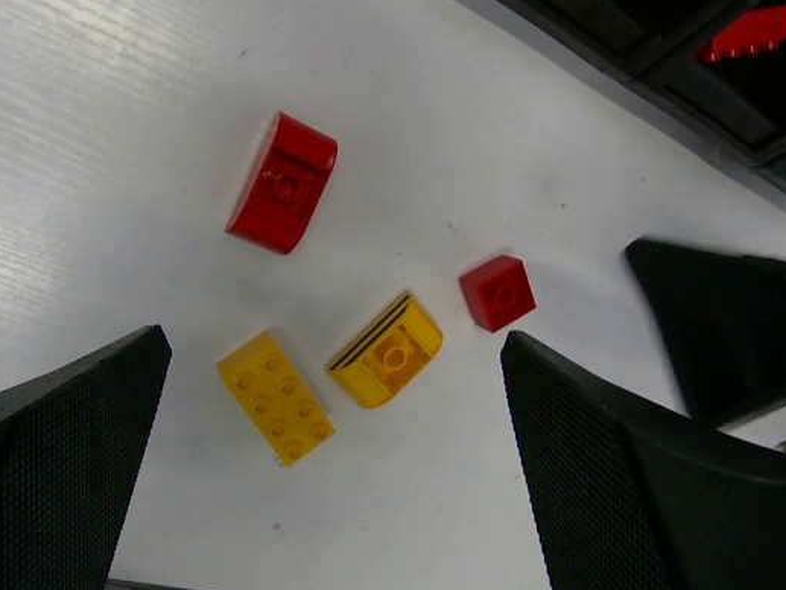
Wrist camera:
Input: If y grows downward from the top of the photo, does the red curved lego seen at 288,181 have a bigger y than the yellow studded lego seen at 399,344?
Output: no
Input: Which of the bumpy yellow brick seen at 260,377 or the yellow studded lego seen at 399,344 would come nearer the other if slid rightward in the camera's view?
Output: the bumpy yellow brick
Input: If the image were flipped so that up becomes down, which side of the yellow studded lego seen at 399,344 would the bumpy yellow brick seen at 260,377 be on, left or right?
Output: left
